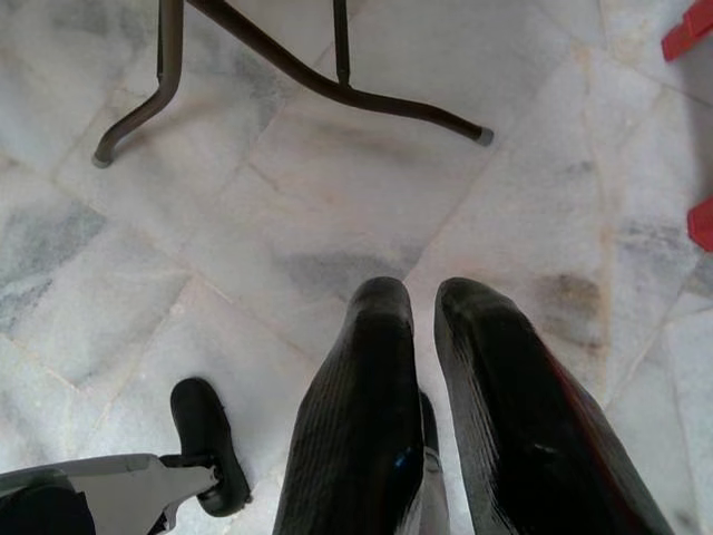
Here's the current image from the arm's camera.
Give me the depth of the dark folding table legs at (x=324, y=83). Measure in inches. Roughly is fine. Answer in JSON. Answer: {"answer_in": 22}
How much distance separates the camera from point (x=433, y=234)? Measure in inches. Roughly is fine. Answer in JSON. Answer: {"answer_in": 27}
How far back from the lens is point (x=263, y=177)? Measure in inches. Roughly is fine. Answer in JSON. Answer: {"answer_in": 28}
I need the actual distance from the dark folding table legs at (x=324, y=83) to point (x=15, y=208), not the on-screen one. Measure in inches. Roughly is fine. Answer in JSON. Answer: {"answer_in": 24}
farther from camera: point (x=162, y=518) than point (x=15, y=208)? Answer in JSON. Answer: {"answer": false}
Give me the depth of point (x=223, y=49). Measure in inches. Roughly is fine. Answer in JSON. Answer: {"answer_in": 30}
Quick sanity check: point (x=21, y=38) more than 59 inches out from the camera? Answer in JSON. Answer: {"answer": false}
